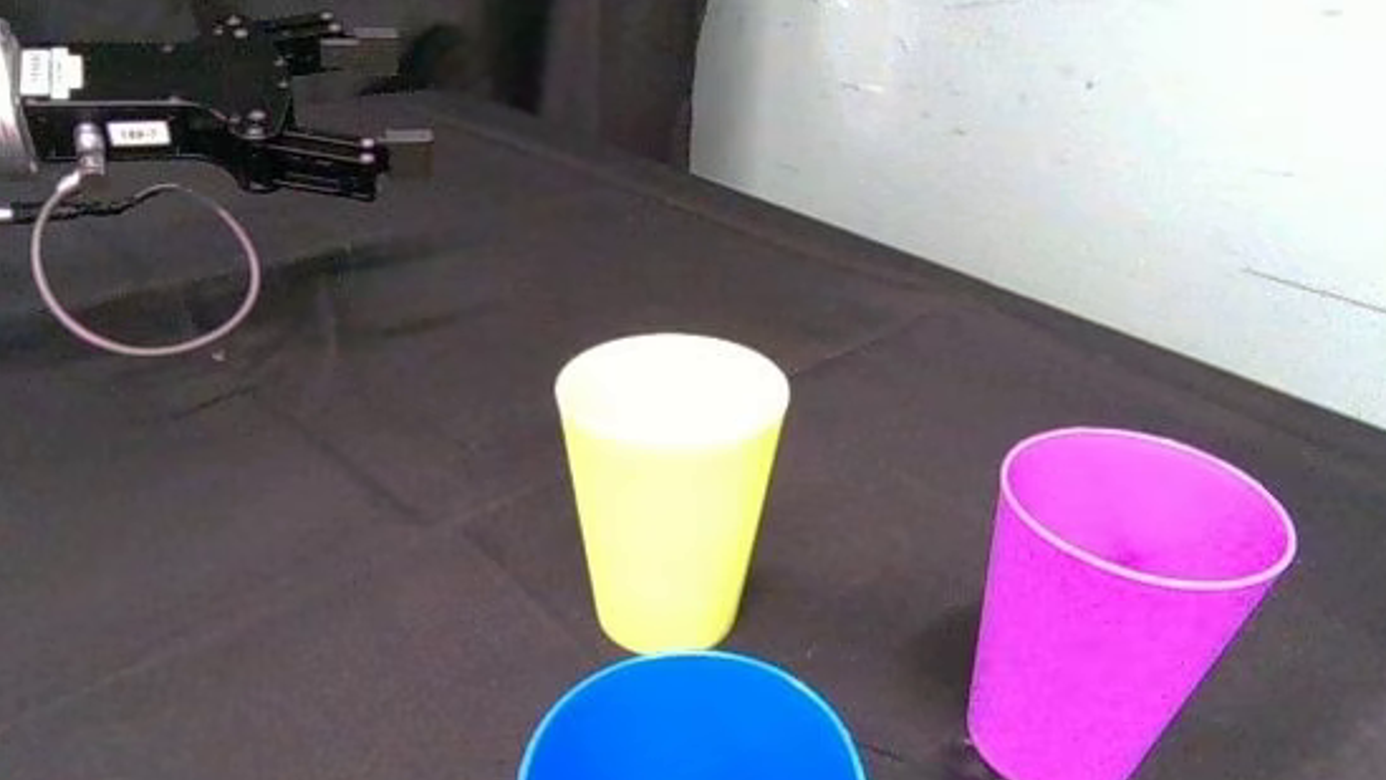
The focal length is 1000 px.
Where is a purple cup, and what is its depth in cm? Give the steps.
Pixel: (1139, 546)
Endpoints: (974, 742), (1193, 449)
Span in the image = √((1193 − 974)² + (742 − 449)²) = 366 px
Actual span ≈ 9.4 cm
Depth = focal length × actual span ÷ span in the image = 1000 × 9.4 ÷ 366 = 25.7 cm
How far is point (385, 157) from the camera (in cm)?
39.3
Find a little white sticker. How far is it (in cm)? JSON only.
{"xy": [130, 135], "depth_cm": 38.0}
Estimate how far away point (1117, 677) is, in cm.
22.6
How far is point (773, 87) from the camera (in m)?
0.944
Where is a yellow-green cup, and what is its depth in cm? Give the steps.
Pixel: (670, 417)
Endpoints: (579, 509), (768, 473)
Span in the image = √((768 − 579)² + (509 − 473)²) = 192 px
Actual span ≈ 5.3 cm
Depth = focal length × actual span ÷ span in the image = 1000 × 5.3 ÷ 192 = 27.6 cm
